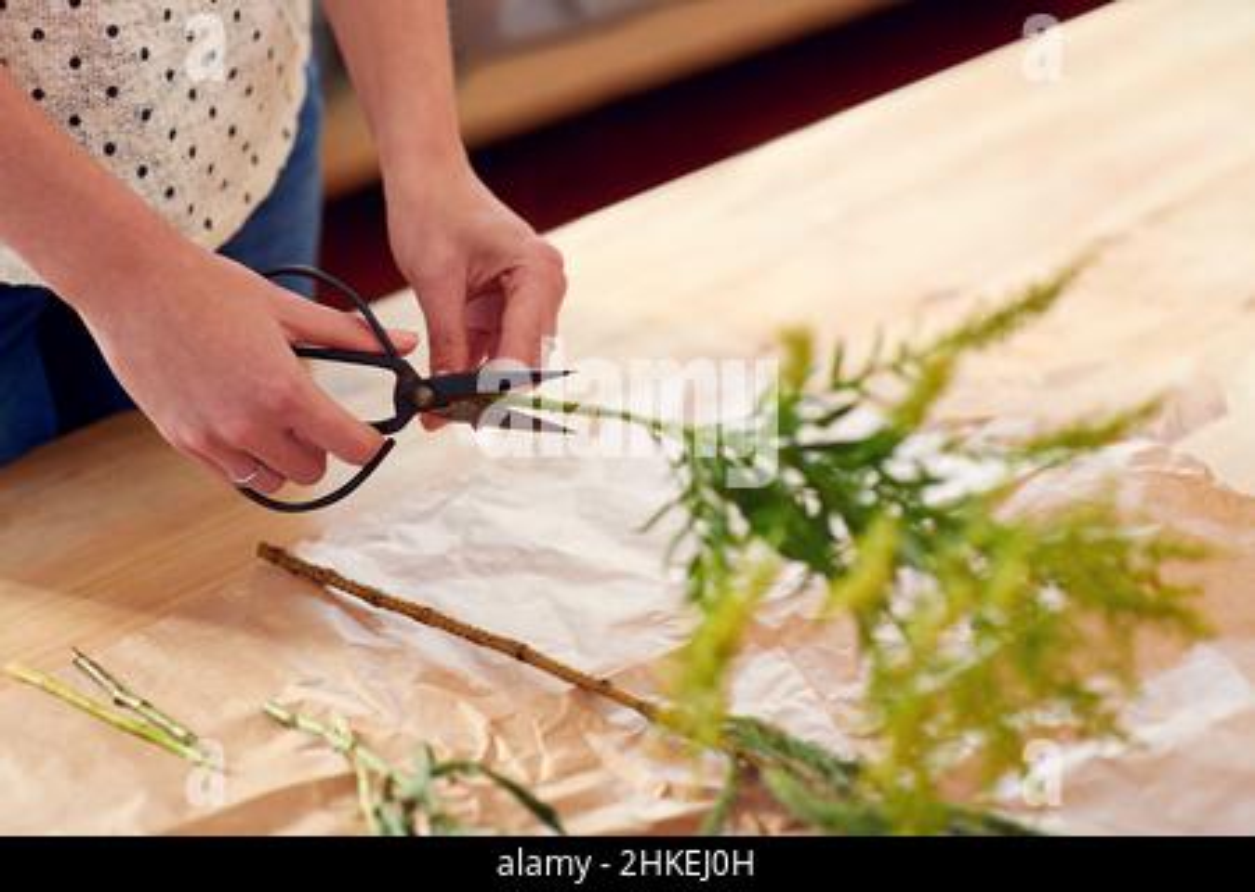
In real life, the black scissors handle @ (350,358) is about 0.11 metres long.
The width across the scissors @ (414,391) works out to 0.10 metres.
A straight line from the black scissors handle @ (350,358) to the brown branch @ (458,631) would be 0.15 metres long.
